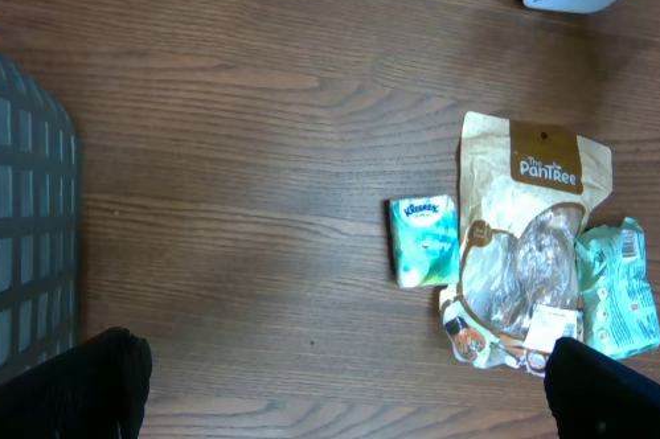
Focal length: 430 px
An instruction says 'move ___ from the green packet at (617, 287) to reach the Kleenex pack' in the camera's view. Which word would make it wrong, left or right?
right

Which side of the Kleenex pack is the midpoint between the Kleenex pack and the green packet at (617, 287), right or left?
right

